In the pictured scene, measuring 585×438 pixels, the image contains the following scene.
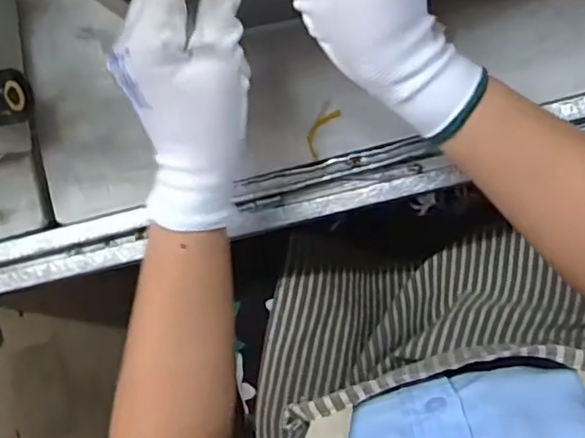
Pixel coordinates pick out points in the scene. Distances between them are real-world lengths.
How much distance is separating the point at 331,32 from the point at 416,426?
21.5 cm

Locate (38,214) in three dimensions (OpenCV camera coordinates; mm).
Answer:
(-204, -4, 483)

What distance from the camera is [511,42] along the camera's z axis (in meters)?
0.412

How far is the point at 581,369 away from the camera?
32.0 cm

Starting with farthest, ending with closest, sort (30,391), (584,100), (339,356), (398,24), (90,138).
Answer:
1. (339,356)
2. (30,391)
3. (90,138)
4. (584,100)
5. (398,24)

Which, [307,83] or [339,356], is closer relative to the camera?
[307,83]

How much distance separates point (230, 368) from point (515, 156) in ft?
0.755

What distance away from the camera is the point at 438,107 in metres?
0.317

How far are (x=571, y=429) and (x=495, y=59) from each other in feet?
0.835

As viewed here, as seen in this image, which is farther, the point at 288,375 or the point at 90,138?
the point at 288,375

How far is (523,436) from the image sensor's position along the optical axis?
292 mm

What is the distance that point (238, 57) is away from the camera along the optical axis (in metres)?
0.320

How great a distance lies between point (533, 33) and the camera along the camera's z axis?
0.408 m

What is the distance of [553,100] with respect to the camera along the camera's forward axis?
0.408 metres

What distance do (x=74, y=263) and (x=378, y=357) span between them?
0.976 feet

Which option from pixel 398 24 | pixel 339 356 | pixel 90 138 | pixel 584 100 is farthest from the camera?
pixel 339 356

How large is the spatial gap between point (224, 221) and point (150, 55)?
10.5cm

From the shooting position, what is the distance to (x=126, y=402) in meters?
0.373

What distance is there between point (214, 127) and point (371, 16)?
4.05 inches

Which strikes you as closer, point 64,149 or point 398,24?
point 398,24

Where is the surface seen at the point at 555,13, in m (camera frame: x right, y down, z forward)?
(0.183, -0.143, 0.401)

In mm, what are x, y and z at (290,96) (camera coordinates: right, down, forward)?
(-1, -92, 441)

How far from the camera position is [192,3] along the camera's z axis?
31.8cm
